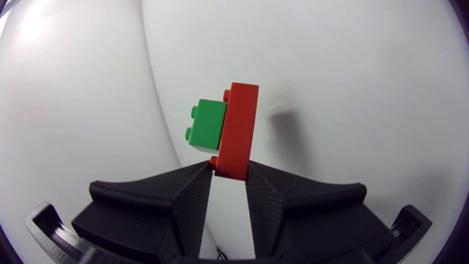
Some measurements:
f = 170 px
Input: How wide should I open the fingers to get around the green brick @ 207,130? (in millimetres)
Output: Around 21 mm.
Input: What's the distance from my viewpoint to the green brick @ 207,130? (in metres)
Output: Around 0.113 m.
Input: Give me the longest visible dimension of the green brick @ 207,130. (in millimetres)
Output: Around 33 mm.
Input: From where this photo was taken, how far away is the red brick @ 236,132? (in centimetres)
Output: Around 11.1 cm.
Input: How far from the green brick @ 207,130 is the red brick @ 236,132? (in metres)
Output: Around 0.020 m.
